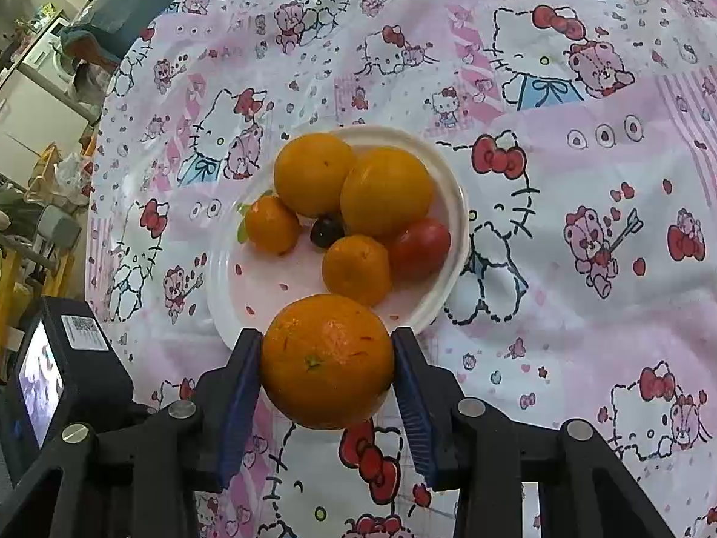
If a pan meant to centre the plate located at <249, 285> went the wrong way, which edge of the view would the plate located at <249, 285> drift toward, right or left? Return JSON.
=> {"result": "left"}
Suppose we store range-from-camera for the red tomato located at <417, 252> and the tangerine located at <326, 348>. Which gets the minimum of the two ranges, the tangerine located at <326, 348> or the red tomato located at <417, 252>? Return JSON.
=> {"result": "the tangerine"}
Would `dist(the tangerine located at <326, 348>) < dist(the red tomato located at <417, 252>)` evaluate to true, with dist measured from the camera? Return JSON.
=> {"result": "yes"}
